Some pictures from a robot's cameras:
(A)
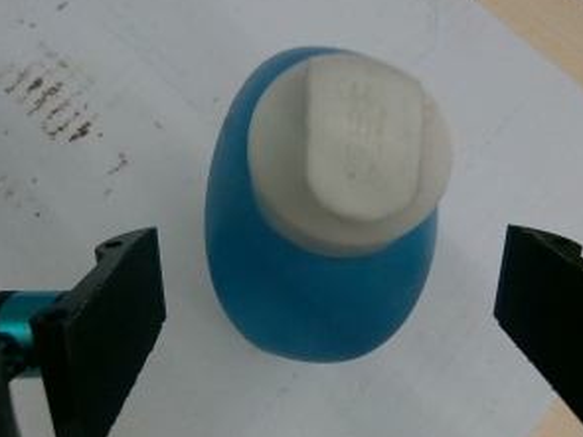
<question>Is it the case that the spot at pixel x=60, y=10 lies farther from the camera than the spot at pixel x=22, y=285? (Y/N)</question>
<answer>Y</answer>
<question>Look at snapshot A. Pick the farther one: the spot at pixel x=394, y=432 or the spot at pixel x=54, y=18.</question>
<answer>spot at pixel x=54, y=18</answer>
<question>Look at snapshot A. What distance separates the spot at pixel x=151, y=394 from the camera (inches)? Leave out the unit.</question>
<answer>9.0</answer>
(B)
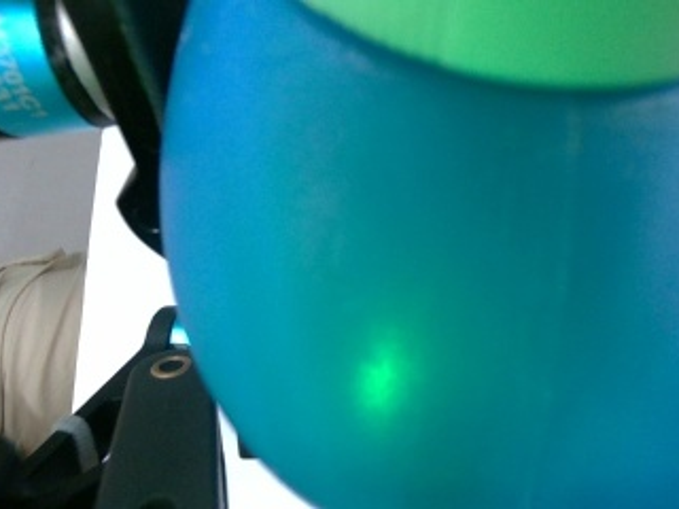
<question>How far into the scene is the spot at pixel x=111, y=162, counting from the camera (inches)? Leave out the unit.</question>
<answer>10.9</answer>
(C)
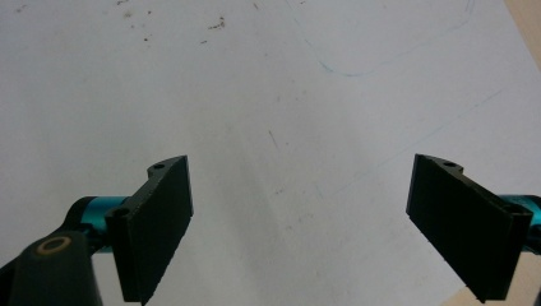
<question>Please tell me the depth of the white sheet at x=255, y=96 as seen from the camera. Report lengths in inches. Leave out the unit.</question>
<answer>8.3</answer>
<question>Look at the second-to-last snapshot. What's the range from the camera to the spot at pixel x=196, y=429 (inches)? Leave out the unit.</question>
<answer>2.6</answer>
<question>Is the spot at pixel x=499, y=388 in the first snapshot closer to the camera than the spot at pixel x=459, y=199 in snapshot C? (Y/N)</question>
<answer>N</answer>
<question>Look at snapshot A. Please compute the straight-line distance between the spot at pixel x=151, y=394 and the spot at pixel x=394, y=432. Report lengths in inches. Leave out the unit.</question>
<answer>5.3</answer>
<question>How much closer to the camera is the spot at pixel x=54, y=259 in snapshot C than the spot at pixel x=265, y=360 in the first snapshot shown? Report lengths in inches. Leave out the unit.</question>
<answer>7.4</answer>
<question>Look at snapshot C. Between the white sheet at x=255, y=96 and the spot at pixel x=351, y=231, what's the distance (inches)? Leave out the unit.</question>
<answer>5.0</answer>
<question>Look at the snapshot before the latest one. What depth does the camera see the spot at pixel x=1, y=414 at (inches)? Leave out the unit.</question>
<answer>14.0</answer>
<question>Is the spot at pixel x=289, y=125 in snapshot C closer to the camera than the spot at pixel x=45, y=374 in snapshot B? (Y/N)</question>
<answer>Y</answer>
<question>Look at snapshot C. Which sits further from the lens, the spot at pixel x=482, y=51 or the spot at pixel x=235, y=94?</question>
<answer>spot at pixel x=482, y=51</answer>
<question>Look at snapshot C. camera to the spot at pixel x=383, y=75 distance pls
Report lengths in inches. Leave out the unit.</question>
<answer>9.2</answer>
